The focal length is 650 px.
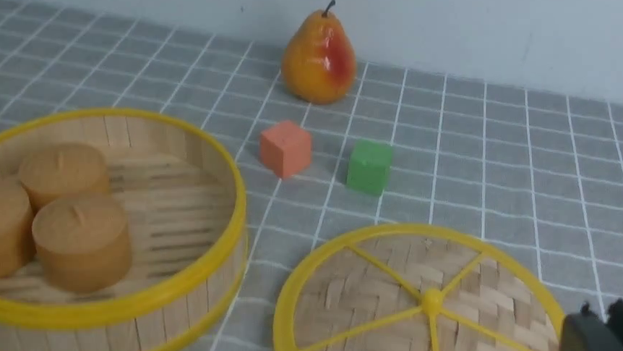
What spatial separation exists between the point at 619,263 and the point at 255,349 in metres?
0.329

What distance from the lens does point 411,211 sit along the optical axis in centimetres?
60.7

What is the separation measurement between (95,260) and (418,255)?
0.242 metres

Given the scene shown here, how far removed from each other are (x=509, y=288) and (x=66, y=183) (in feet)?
1.142

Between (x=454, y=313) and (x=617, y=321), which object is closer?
(x=617, y=321)

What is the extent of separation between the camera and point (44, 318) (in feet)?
1.364

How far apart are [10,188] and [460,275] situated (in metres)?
0.338

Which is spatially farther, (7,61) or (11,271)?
(7,61)

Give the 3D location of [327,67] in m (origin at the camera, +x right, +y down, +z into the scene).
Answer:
(0.018, -0.116, 0.710)

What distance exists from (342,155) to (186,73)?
0.756 feet

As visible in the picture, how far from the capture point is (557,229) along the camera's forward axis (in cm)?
59.7

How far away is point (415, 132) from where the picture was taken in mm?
710

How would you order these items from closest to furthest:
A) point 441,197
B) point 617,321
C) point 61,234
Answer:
point 617,321 → point 61,234 → point 441,197

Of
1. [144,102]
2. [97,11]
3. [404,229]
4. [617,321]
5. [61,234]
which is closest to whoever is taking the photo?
[617,321]

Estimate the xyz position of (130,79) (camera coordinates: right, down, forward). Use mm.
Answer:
(-204, -108, 762)

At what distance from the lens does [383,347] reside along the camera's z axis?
0.447m

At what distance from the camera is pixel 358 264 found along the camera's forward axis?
20.21 inches

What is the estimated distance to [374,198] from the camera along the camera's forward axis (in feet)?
2.034

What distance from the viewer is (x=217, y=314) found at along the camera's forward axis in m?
0.495

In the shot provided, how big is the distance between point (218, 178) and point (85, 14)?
43.3 cm

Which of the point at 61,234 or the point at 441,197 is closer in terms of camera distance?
the point at 61,234

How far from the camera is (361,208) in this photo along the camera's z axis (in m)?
0.608

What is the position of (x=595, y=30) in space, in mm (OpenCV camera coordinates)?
(323, -164, 740)
